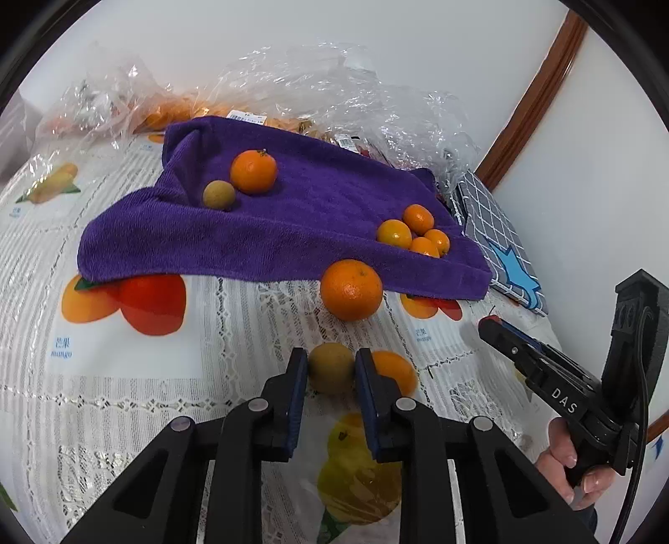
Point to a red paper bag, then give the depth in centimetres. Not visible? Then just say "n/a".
n/a

Locate an oval kumquat with one point. Not visible? Then just say "n/a".
(397, 370)

Where in the image do you see a small brown round fruit, and how far from the camera (in centimetres)? Not visible? Then just say "n/a".
(330, 373), 12 centimetres

what depth is the spot at pixel (420, 164) at
Round it.
39 centimetres

